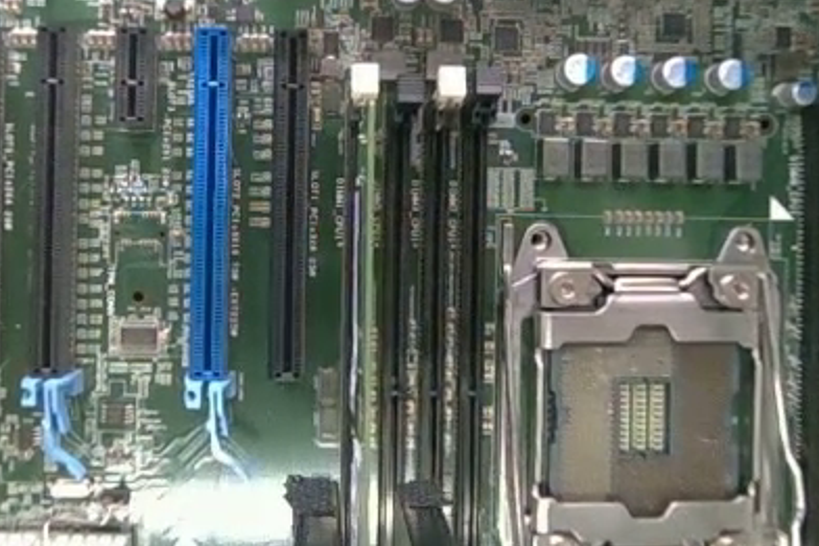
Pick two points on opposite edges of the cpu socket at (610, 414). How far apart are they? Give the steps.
Actual span ≈ 7.9 cm
Edges: (497, 412), (788, 418)
Span in the image = sqrt((788 - 497)^2 + (418 - 412)^2) = 291 px
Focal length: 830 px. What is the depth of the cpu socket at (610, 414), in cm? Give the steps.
Depth = focal length * actual span / span in the image = 830 * 7.9 / 291 = 22.5 cm
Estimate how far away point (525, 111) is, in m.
0.223
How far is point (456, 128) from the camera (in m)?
0.218
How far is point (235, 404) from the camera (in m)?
0.219
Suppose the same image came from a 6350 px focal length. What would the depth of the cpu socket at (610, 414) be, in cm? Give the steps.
Depth = focal length * actual span / span in the image = 6350 * 7.9 / 291 = 172.4 cm
